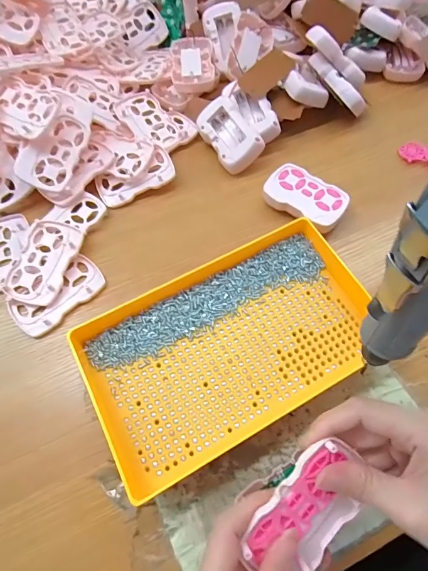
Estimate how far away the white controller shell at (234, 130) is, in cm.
42.9
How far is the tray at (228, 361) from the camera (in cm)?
32.7
